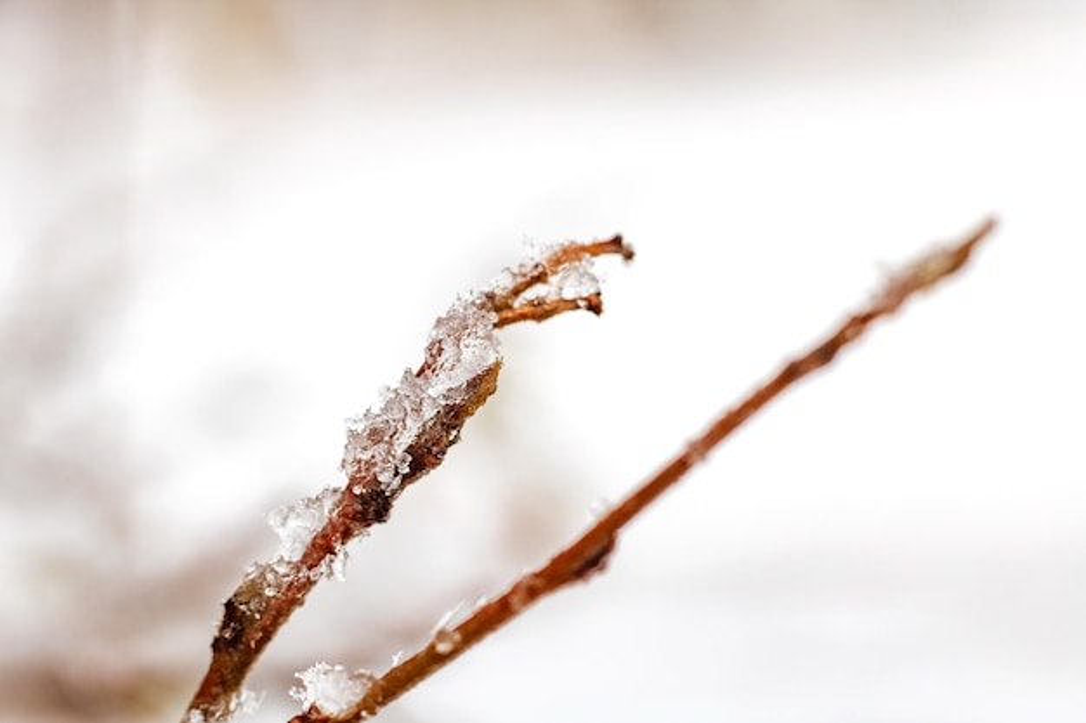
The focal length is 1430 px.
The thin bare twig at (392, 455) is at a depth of 99 millimetres.
